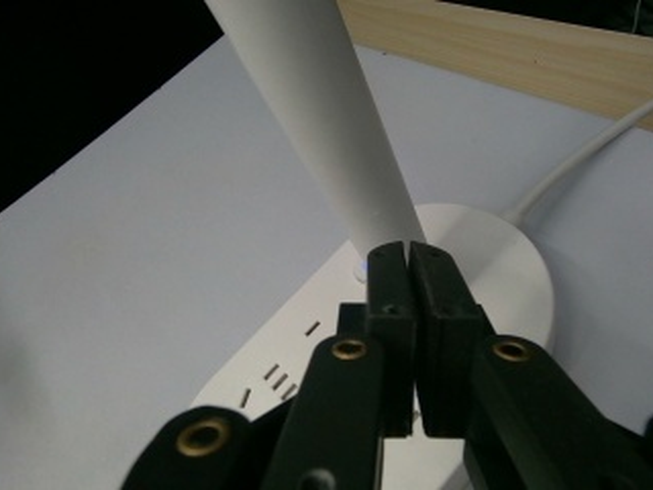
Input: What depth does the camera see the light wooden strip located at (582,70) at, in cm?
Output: 27.3
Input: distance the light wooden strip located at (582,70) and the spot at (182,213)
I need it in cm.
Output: 28.4
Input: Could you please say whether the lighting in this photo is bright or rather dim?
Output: Rather dim
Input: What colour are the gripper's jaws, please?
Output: Black
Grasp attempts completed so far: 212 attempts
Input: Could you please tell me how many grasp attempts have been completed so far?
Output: 212 attempts
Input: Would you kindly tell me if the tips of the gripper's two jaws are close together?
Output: Yes, they are
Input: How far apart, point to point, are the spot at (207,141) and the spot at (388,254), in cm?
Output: 29.7
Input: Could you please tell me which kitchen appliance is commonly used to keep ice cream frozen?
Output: A freezer
